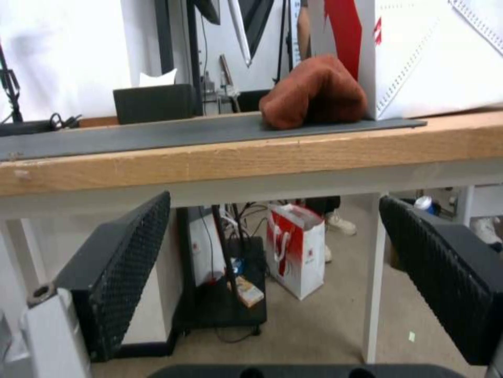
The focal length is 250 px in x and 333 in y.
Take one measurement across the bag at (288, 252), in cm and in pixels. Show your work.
True size ≈ 33.1 cm
Edge pixels: (266, 252), (324, 252)
Size in pixels = 324 − 266 = 58 px
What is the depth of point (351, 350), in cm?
104.9
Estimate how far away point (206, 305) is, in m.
1.196
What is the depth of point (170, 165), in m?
0.239
